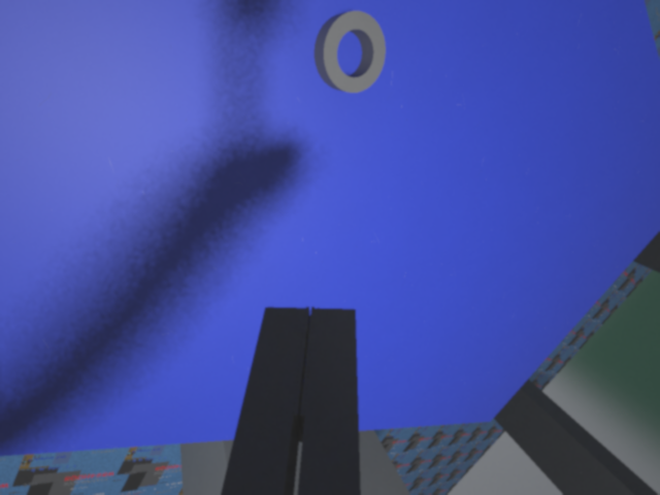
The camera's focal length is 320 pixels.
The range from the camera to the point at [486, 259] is nineteen inches.
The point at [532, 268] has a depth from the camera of twenty-two inches.
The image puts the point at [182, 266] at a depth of eleven inches.
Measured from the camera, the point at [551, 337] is thirty inches away.
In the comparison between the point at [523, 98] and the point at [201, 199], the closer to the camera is the point at [201, 199].
